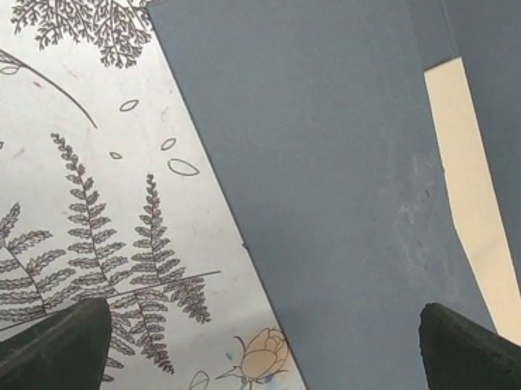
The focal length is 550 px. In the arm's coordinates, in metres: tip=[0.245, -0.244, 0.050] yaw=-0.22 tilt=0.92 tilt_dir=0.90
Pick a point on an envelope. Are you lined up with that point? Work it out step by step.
Envelope: at (411, 145)
Spot straight below the gripper: (215, 298)
Offset right in the image ~ 0.076 m
Offset up in the image ~ 0.052 m
Image right, in the arm's axes = (cos(yaw), sin(yaw)) = (cos(-0.22), sin(-0.22)) = (0.976, -0.218)
Image up, in the arm's axes = (-sin(yaw), cos(yaw)) = (0.218, 0.976)
Move = offset right * image right + offset up * image up = 0.076 * (0.976, -0.218) + 0.052 * (0.218, 0.976) = (0.086, 0.034) m
New position = tip + move = (0.245, -0.244) + (0.086, 0.034) = (0.331, -0.210) m
Length of the move = sqrt(0.086**2 + 0.034**2) = 0.092 m
Lined up (within 0.02 m)? 0.092 >= 0.02, so no
